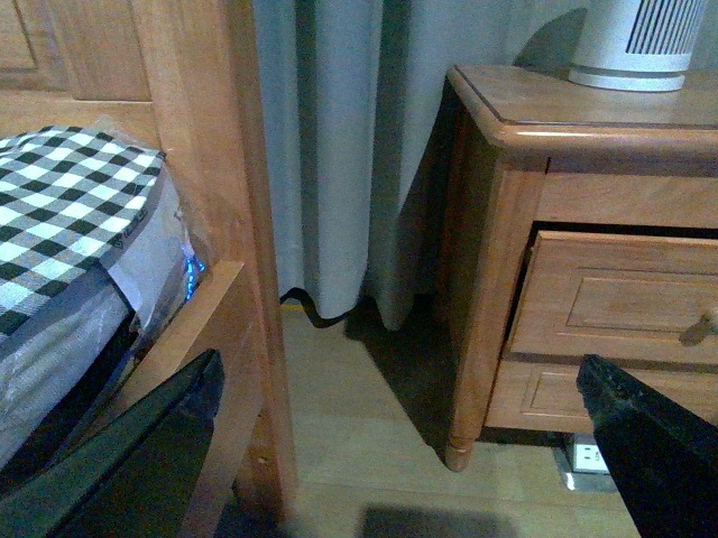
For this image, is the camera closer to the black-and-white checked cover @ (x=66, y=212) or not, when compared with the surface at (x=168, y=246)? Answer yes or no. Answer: Yes
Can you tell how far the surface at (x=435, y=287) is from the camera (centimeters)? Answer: 89.4 centimeters
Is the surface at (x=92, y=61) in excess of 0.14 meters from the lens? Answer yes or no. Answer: Yes
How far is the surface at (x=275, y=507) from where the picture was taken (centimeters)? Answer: 54.7 centimeters
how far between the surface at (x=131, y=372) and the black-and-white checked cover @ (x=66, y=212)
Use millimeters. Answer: 94 millimeters
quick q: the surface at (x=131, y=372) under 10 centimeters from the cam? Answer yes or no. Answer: No
